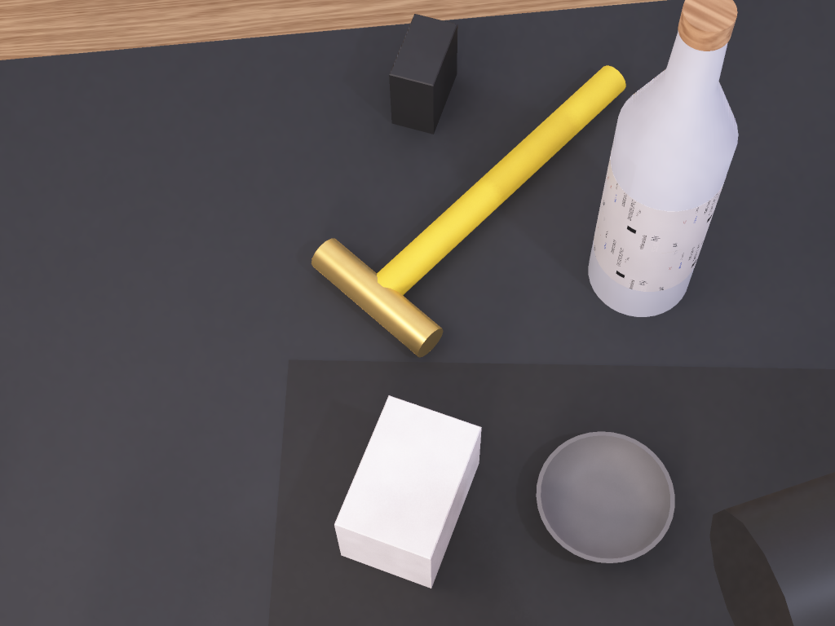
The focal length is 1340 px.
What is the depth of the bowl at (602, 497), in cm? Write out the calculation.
Actual span ~ 9.3 cm
Endpoints: (536, 497), (674, 497)
Apparent span = 674 - 536 = 138 px
Distance from the camera = focal length * actual span / apparent span = 1340 * 9.3 / 138 = 90.3 cm
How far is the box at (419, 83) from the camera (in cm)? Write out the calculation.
Actual span ~ 8.8 cm
Endpoints: (403, 125), (443, 21)
Apparent span = sqrt((443 - 403)**2 + (125 - 21)**2) = 111 px
Distance from the camera = focal length * actual span / apparent span = 1340 * 8.8 / 111 = 106.2 cm
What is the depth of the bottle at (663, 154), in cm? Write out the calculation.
Actual span ~ 7.3 cm
Endpoints: (613, 144), (728, 167)
Apparent span = sqrt((728 - 613)**2 + (167 - 144)**2) = 117 px
Distance from the camera = focal length * actual span / apparent span = 1340 * 7.3 / 117 = 83.6 cm
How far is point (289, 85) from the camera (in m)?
1.093
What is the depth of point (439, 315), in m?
0.995
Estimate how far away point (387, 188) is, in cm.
104.6
